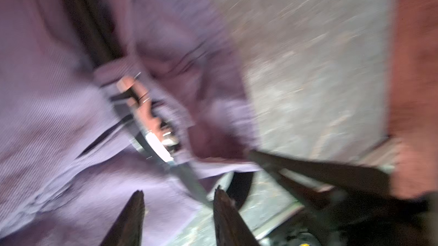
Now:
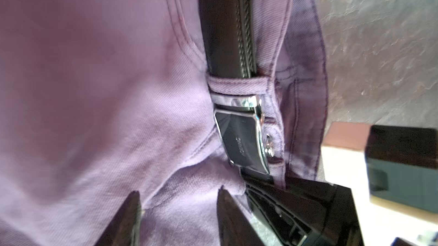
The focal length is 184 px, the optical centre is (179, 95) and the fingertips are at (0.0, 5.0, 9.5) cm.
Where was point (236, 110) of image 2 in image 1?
[122, 98]
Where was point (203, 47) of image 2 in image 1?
[75, 41]
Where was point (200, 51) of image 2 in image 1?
[70, 47]
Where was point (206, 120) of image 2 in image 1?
[99, 115]
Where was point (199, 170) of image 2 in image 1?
[109, 167]
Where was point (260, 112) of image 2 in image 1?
[137, 96]
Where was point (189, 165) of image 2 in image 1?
[96, 163]
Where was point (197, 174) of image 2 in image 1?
[105, 171]
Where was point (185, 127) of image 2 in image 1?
[74, 127]
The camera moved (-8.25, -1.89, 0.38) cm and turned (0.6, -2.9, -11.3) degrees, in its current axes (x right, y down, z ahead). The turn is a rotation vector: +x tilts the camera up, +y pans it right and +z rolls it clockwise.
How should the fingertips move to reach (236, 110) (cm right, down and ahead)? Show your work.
Match in image 1: (122, 98)
Lens distortion: small
With the camera's turn undone = (122, 98) rotated by (-0.6, 2.9, 11.3) degrees = (132, 90)
Shift in x = 132 - 236 = -104 px
Pixels from centre = 132 - 179 = -47 px
Depth = (focal length * move right - pixels from centre * move ahead) / shift = (184 * (-8.25) - (-47) * 0.38) / (-104) = (-1518 - (-17.86)) / (-104) = -1500.14 / (-104) = 14.4 cm
Right of the camera = (x - centre x) * depth / focal length = (236 - 179) * 14.4 / 184 = 4.5 cm
Down from the camera = (y - centre y) * depth / focal length = (110 - 95) * 14.4 / 184 = 1.2 cm
Offset = (right, down, depth) - fingertips = (4.5, 1.2, 14.4) - (0.0, 5.0, 9.5) = (4.5, -3.8, 4.9) cm
Between the fingers? no
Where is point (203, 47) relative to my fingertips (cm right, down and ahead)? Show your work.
Match in image 1: (75, 41)
Lens distortion: small
With the camera's turn undone = (75, 41) rotated by (-0.6, 2.9, 11.3) degrees = (99, 27)
Shift in x = 99 - 203 = -104 px
Pixels from centre = 99 - 179 = -80 px
Depth = (focal length * move right - pixels from centre * move ahead) / shift = (184 * (-8.25) - (-80) * 0.38) / (-104) = (-1518 - (-30.4)) / (-104) = -1487.6 / (-104) = 14.3 cm
Right of the camera ≈ 1.9 cm
Down from the camera ≈ -3.5 cm
Offset = (right, down, depth) - fingertips = (1.9, -3.5, 14.3) - (0.0, 5.0, 9.5) = (1.9, -8.5, 4.8) cm
Between the fingers? no
